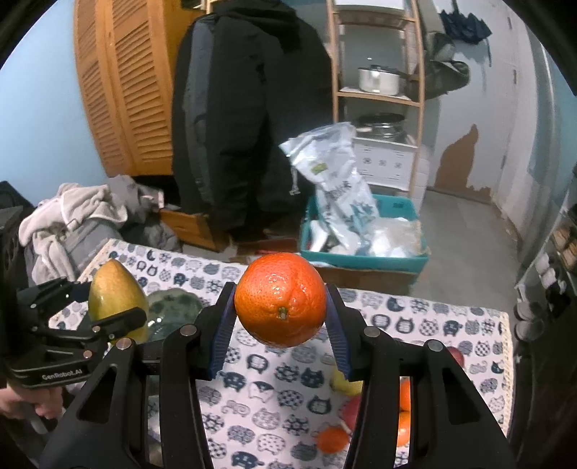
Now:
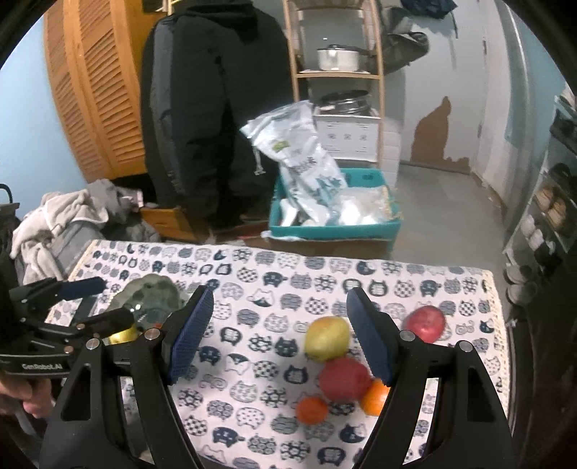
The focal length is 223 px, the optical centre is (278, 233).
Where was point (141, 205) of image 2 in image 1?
[161, 206]
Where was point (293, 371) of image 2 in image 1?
[317, 401]
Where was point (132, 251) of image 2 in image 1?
[152, 258]
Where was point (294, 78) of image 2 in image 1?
[334, 97]
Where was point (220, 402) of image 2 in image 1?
[242, 428]
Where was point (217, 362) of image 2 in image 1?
[242, 388]
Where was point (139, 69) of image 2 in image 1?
[173, 66]
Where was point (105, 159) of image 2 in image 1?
[128, 154]
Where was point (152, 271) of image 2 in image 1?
[173, 283]
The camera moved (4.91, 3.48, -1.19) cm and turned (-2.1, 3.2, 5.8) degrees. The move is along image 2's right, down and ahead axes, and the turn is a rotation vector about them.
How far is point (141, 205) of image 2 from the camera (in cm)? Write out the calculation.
In image 1: (161, 206)
Lens distortion: too large to triangulate
Depth by eye ≈ 99.1 cm
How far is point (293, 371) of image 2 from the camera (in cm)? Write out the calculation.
In image 1: (317, 401)
Lens distortion: too large to triangulate
Depth by eye ≈ 30.5 cm
